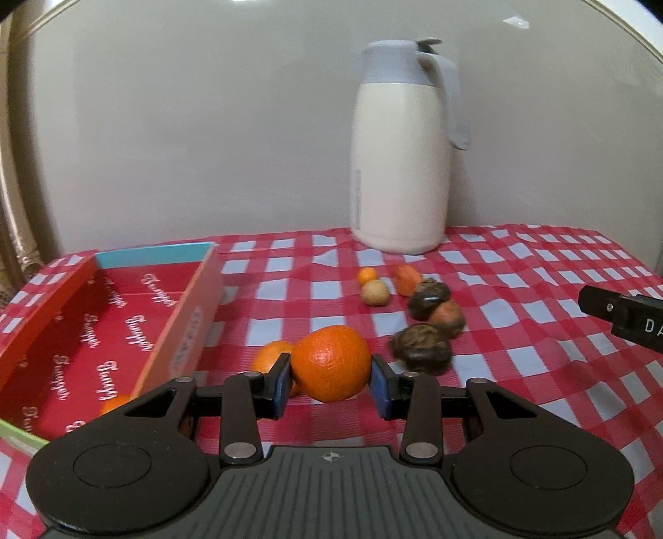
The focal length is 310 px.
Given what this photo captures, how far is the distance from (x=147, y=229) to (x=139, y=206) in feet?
0.156

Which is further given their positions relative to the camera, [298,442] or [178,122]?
[178,122]

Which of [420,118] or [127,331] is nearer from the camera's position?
[127,331]

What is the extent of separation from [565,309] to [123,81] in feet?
2.365

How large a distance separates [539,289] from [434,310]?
168 mm

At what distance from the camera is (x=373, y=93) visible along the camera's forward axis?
0.299 meters

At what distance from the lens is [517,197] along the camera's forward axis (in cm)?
48.7

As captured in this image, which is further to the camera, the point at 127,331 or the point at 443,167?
the point at 443,167

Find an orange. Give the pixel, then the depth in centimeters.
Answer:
(330, 363), 12.7 centimeters

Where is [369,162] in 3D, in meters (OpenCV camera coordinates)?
(0.045, -0.143, 0.339)

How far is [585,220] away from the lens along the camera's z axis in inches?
20.12

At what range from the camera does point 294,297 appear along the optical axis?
1.028 ft

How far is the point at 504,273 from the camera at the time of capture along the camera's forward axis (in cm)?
34.1

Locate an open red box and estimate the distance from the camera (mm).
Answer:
(124, 332), 261 mm

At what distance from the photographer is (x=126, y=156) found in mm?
420

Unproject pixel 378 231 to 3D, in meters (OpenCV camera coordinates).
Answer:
(0.057, -0.067, 0.375)

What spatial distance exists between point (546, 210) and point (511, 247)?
0.226 metres

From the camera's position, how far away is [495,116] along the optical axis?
41.4 cm

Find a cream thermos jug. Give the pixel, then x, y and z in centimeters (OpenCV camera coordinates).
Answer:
(400,166), at (7.8, -13.4, 32.5)

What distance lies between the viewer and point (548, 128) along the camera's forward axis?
0.417m
